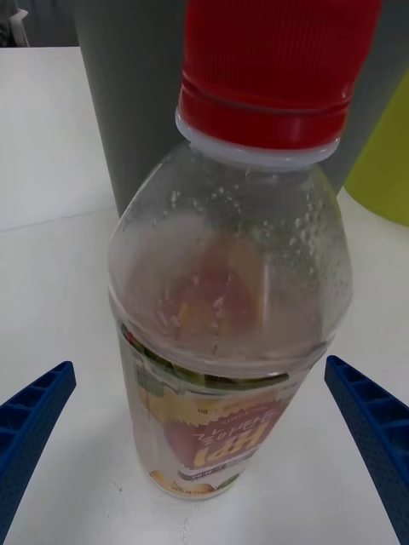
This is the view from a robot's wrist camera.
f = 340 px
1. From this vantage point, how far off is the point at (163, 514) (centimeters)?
Close to 18.1 cm.
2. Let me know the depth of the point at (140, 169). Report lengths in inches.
I'd say 7.6 in.
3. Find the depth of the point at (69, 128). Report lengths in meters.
It's roughly 0.427 m from the lens.
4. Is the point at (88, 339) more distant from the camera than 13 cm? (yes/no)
Yes
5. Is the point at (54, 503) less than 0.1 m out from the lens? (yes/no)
No
